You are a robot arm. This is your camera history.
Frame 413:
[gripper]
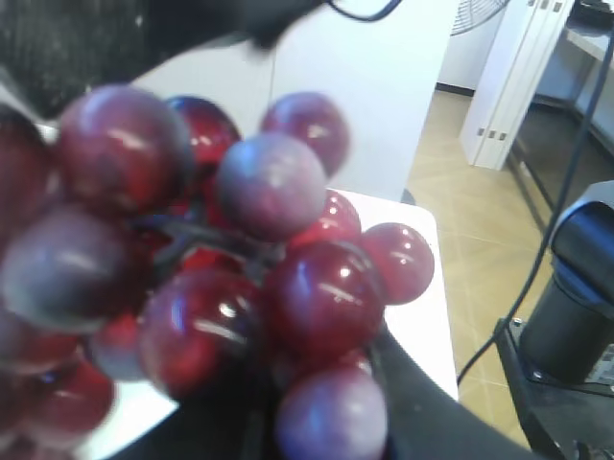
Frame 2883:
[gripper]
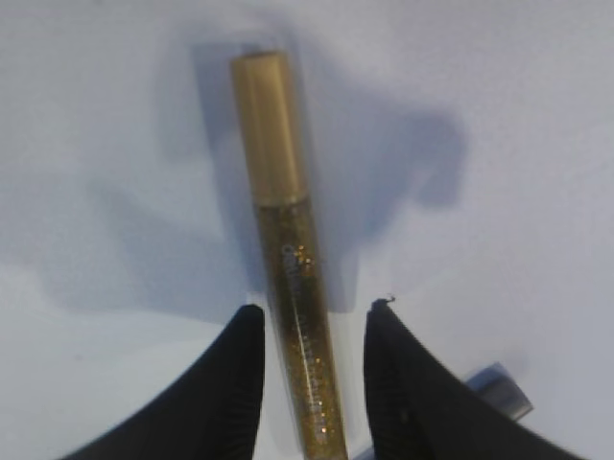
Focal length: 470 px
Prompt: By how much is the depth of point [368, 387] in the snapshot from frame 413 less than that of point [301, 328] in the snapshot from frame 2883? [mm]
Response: 47mm

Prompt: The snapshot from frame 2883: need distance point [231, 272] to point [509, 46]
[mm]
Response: ~87mm

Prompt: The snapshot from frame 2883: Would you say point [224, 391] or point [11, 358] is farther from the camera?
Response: point [11, 358]

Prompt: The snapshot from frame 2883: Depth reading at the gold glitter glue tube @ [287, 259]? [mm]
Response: ~113mm

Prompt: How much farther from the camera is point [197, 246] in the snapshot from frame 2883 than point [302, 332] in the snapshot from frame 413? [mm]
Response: 40mm

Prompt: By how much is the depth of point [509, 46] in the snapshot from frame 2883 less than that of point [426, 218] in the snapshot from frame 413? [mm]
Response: 596mm

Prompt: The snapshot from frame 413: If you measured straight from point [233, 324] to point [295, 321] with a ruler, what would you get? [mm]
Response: ~11mm

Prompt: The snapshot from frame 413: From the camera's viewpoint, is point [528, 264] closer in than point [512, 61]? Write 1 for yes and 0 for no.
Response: 1

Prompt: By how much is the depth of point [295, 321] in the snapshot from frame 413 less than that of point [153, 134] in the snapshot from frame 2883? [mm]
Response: 26mm

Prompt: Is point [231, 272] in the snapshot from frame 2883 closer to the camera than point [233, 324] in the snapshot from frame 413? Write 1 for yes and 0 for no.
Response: 0

